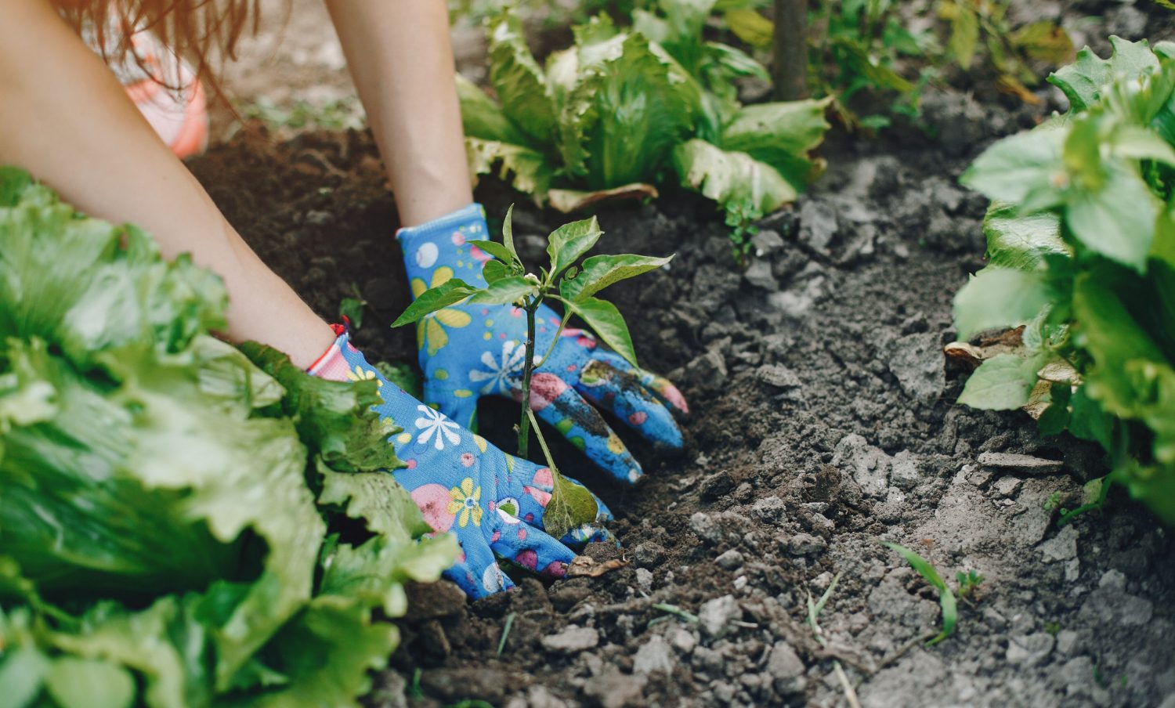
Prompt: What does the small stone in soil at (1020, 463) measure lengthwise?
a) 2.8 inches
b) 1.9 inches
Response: b

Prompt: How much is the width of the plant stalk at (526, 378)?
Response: 0.2 inches

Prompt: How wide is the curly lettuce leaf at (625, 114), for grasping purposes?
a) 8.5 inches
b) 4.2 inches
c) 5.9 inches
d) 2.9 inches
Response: b

